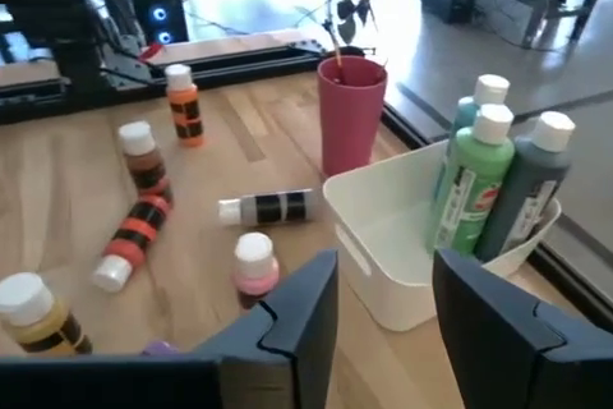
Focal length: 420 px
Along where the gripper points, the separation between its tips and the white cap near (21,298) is 5 inches.
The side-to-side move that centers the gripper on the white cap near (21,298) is 8 inches left.
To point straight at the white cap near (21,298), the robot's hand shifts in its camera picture down.
